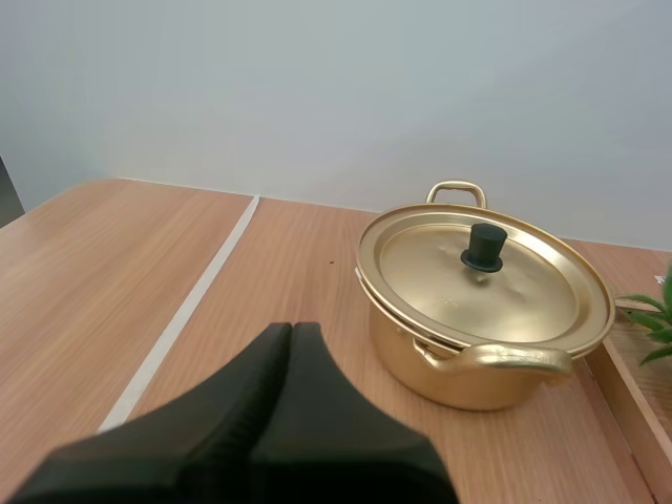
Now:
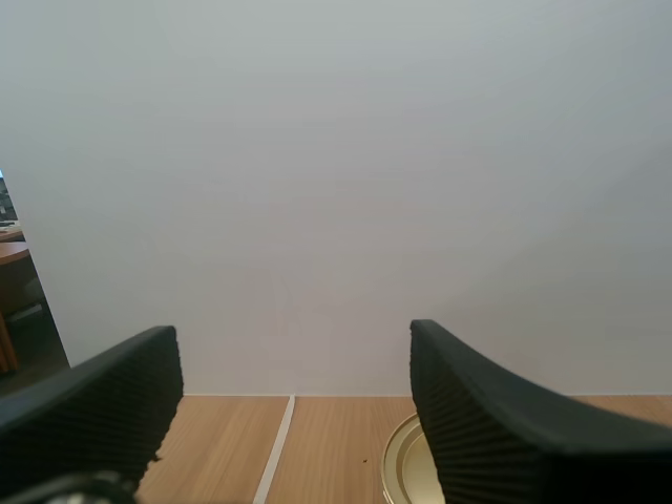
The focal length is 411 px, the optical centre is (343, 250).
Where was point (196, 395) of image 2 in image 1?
[146, 181]
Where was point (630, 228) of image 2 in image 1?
out of view
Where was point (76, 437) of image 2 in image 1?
on the gripper
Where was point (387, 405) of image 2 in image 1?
[364, 218]
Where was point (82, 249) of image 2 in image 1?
out of view
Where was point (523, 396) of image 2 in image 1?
on the gripper
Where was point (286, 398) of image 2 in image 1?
[249, 197]
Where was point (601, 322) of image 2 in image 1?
[624, 159]
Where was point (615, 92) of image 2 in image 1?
out of view
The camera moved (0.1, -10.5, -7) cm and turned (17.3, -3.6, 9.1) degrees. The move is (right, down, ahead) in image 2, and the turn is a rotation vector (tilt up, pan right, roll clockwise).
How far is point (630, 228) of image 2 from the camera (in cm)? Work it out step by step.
In image 1: out of view, so can't triangulate
Estimated depth: about 46.6 cm
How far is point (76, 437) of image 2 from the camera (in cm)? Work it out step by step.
In image 1: it moves with the camera, so can't triangulate
Estimated depth: about 7.4 cm
